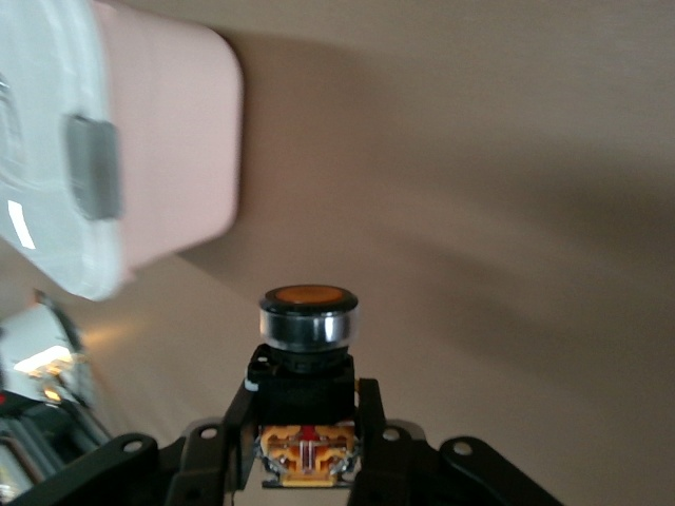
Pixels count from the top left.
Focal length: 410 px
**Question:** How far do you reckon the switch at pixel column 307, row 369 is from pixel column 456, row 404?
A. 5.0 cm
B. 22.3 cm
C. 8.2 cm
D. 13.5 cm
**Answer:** B.

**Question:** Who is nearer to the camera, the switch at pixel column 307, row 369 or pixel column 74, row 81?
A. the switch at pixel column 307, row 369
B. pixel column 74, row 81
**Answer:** A.

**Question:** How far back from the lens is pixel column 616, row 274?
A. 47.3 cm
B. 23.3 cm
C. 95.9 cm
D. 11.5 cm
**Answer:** B.

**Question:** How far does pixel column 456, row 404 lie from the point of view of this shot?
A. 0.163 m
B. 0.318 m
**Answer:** B.

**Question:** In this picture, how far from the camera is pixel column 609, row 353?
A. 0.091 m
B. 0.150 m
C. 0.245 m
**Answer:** C.

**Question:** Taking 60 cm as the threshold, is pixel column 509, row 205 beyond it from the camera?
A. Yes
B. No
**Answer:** B.

